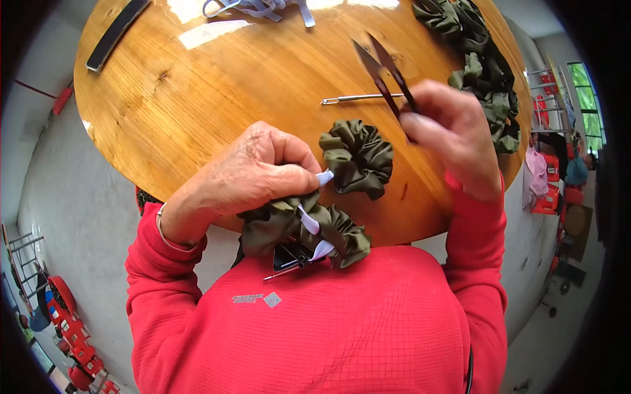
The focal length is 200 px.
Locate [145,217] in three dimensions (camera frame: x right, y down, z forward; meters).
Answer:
(-0.178, 0.024, 0.179)

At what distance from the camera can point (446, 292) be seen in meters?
0.163

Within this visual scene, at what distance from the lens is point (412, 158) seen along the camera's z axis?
0.234m

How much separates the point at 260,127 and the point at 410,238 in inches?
9.13

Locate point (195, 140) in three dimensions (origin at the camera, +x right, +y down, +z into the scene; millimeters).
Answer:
(-124, -64, 205)

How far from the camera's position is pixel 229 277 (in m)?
0.199

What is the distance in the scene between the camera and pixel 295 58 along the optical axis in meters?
0.203

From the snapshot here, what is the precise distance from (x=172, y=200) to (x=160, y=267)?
0.299 ft

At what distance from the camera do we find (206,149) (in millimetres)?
208

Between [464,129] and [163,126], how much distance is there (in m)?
0.311

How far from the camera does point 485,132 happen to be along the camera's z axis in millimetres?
102

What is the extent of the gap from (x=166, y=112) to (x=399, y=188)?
0.311 meters

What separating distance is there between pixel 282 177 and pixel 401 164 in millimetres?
171

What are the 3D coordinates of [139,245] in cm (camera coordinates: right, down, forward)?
(-18.5, 5.6, 17.1)

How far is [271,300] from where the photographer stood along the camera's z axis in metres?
0.162

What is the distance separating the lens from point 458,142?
0.117 m

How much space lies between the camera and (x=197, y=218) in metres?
0.155
